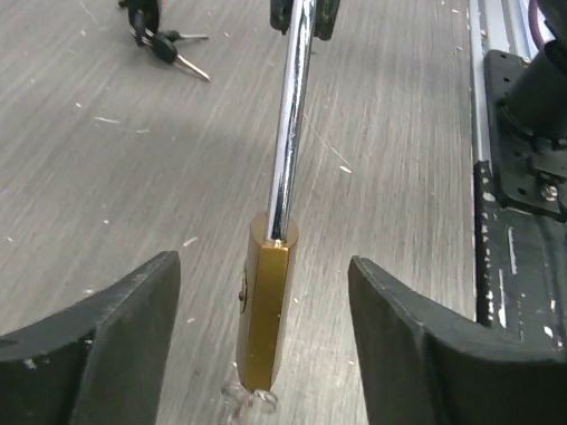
Prompt: how far is it the surface at x=337, y=210 to the surface at x=108, y=336
Measure in centimeters. Use a full sentence.
Response: The actual distance between the surface at x=337, y=210 and the surface at x=108, y=336 is close to 22cm.

Prompt: Find the depth of the surface at x=337, y=210. Measure in centimeters. Use a full sentence.
Response: The range from the camera to the surface at x=337, y=210 is 29cm.

Prompt: What's the camera depth reading for the surface at x=316, y=370? Measure in centimeters. Use a full sentence.
Response: Seen from the camera, the surface at x=316, y=370 lies at a depth of 23cm.

Prompt: Need depth of the surface at x=73, y=40 from the camera. Measure in centimeters. Use a full sentence.
Response: In this image, the depth of the surface at x=73, y=40 is roughly 34cm.

Prompt: Tell me if the surface at x=108, y=336 is nearer to the camera than 10cm. Yes or no?
Response: Yes.

